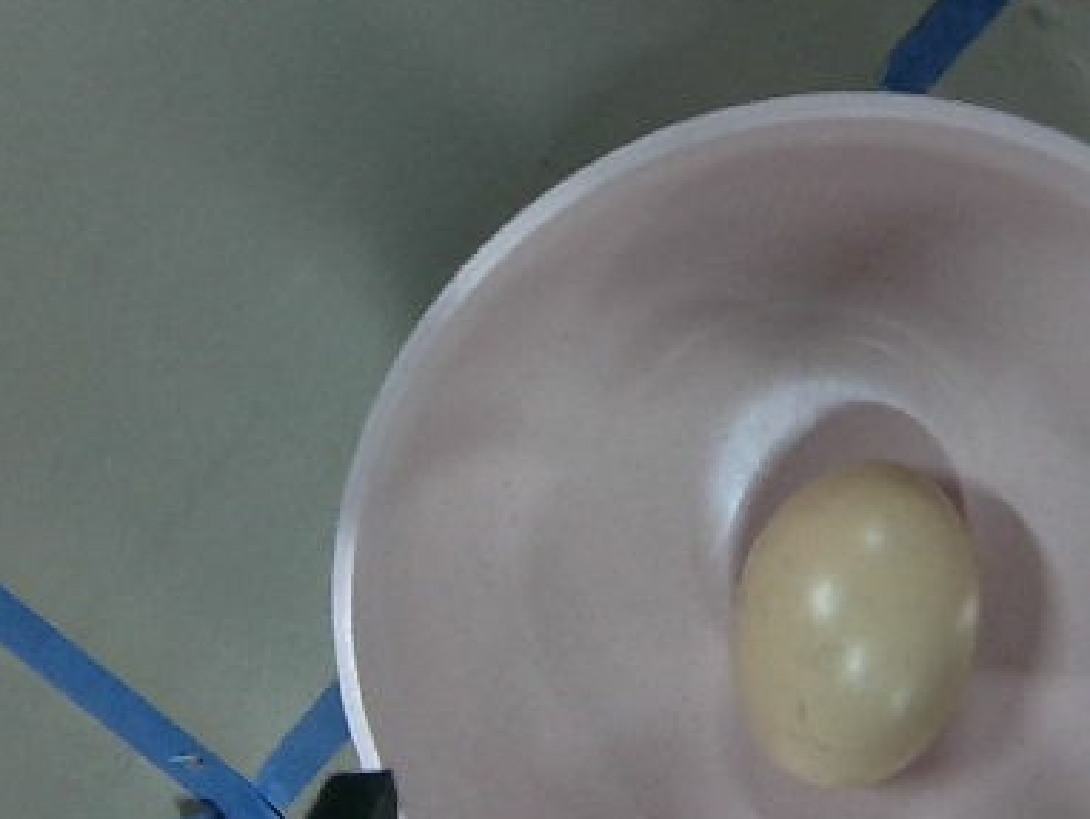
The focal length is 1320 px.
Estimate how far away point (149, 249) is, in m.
0.25
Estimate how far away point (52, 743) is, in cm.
26.4
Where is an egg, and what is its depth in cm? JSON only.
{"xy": [857, 606], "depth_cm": 22.0}
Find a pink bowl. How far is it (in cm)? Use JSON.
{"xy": [786, 286], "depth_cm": 23.7}
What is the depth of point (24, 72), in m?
0.25
